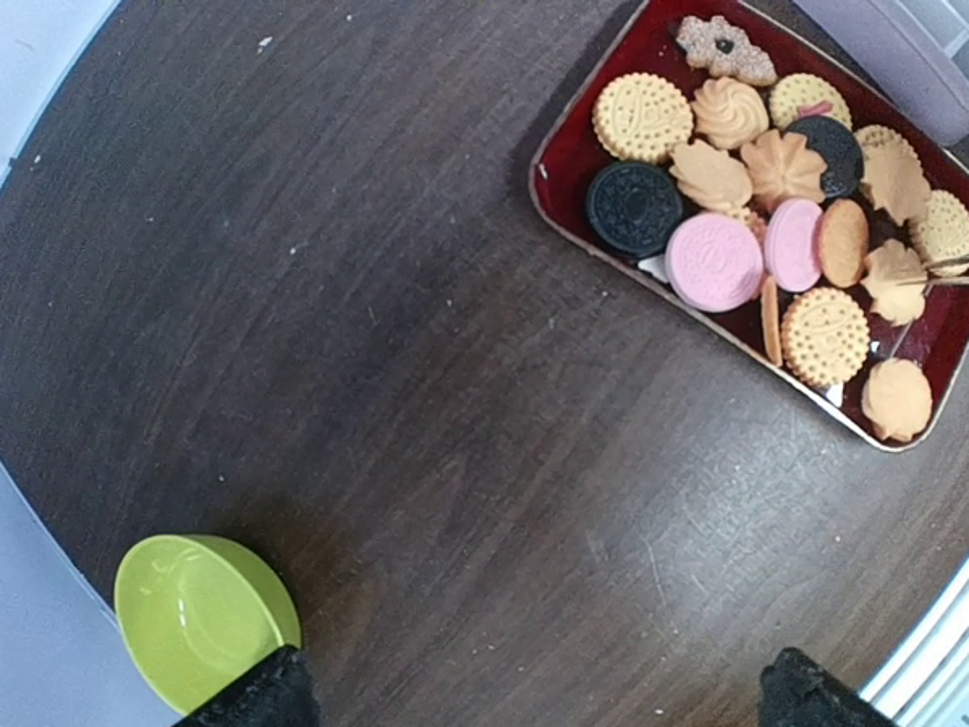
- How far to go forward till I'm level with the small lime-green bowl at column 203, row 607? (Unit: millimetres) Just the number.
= 123
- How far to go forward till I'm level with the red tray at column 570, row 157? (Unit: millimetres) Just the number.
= 203
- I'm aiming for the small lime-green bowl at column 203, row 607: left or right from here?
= left
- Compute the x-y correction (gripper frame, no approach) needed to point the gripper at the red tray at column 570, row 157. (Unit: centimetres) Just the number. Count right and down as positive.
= +1.5, -9.5
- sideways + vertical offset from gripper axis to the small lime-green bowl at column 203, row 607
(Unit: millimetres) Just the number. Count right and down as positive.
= -191, +125
